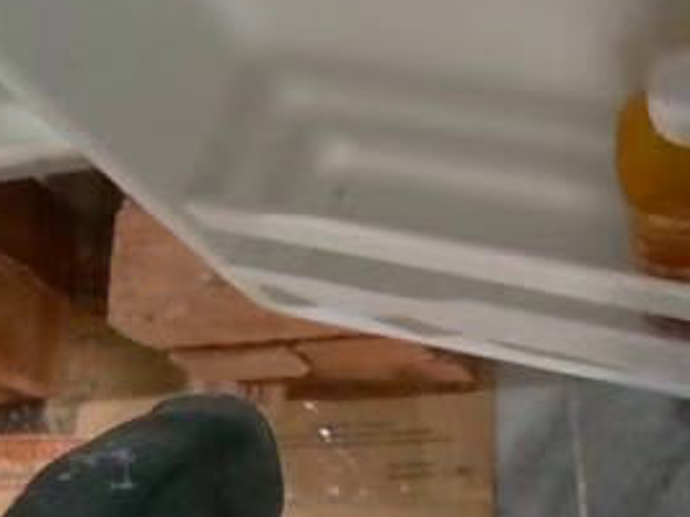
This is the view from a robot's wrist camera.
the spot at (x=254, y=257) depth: 20.8 inches.
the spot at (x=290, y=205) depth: 21.1 inches.
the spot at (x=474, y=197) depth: 20.7 inches.
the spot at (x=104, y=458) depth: 3.1 inches.
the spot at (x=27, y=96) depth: 15.8 inches.
